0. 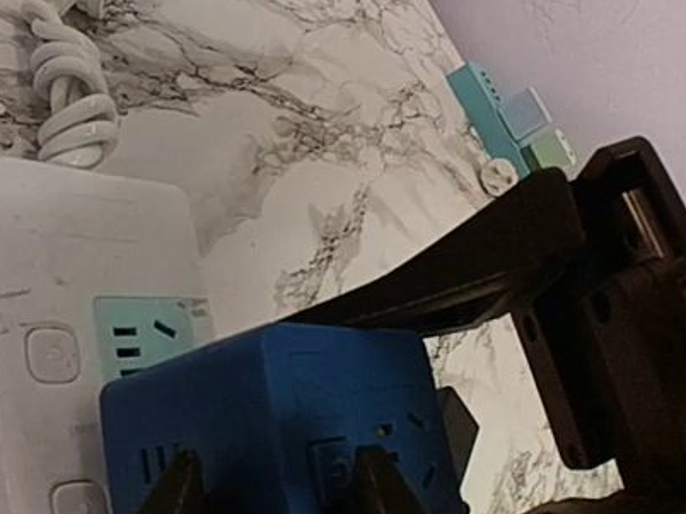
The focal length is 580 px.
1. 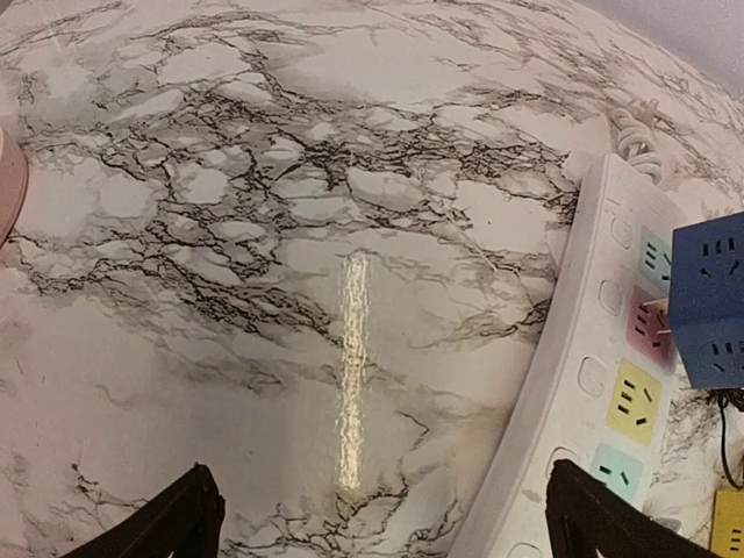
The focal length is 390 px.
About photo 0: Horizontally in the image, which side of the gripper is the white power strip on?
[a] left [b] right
a
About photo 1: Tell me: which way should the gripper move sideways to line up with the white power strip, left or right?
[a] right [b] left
a
